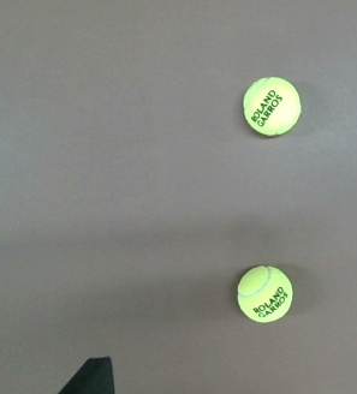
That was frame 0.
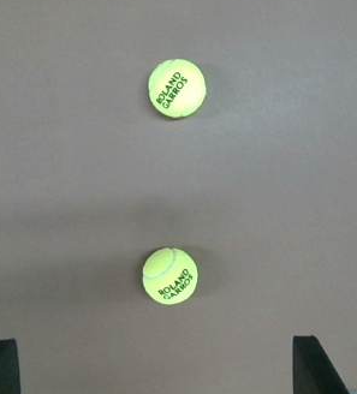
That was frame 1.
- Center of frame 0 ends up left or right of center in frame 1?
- Left
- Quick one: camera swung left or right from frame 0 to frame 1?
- Right
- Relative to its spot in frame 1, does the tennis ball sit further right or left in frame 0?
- Right
